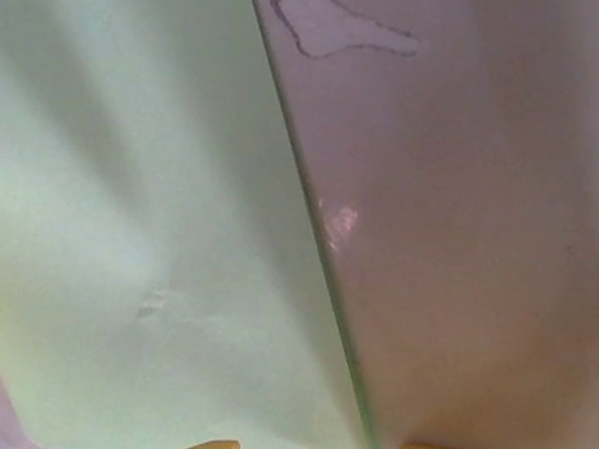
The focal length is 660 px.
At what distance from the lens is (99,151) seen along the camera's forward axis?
97mm

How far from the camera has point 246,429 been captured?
10.8 centimetres

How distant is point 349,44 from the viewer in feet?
0.220

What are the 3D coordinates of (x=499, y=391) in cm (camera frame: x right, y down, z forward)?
(2.3, 2.0, 7.6)

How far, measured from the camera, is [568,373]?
7.0 centimetres

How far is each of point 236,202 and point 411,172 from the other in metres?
0.026

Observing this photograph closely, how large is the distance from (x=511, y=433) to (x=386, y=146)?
3.8 centimetres

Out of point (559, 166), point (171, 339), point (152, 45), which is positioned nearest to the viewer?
point (559, 166)

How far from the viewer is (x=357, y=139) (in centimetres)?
7.2

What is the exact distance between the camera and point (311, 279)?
8.5 centimetres

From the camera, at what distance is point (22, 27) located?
0.310 feet

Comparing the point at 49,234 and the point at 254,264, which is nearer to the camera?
the point at 254,264

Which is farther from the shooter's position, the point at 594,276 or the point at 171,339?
the point at 171,339

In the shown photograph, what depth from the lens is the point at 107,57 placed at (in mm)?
88

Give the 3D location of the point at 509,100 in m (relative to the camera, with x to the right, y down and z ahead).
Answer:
(0.020, -0.011, 0.060)

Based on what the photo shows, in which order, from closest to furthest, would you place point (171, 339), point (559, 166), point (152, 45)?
point (559, 166), point (152, 45), point (171, 339)

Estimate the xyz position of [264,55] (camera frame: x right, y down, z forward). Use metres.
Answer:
(-0.004, -0.019, 0.073)

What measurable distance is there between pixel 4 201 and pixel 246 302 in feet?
0.177

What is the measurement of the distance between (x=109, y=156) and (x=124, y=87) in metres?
0.012

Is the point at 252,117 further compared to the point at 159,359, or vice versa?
the point at 159,359

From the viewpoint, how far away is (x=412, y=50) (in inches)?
2.50

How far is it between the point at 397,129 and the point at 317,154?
0.011 meters

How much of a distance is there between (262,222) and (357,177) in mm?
17
